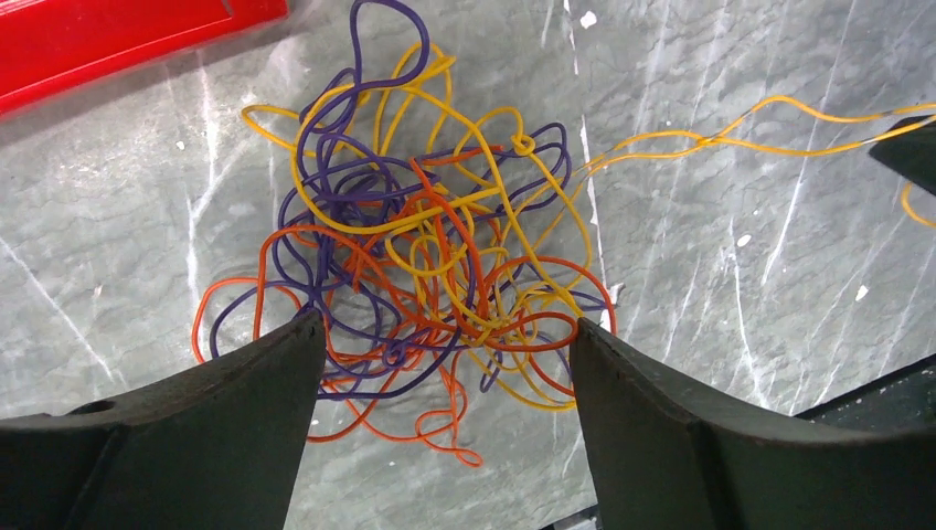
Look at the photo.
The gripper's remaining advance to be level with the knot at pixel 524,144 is 8.8 cm.
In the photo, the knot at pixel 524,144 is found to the right of the gripper.
